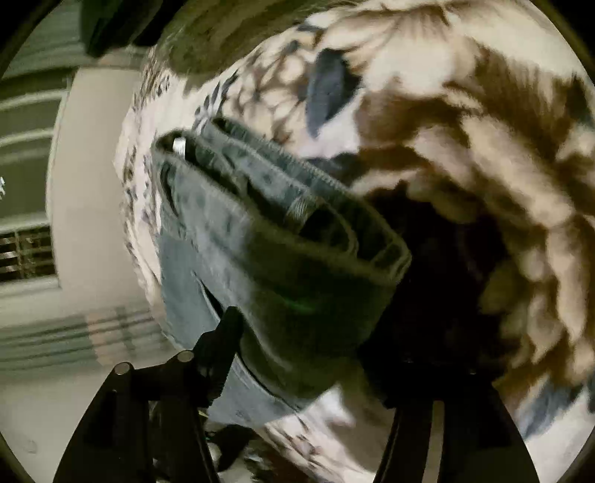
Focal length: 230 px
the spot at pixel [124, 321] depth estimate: 1147 mm.
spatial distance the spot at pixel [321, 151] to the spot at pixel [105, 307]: 1593 mm.
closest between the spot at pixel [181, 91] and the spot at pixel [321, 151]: The spot at pixel [321, 151].
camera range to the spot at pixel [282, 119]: 132 mm.
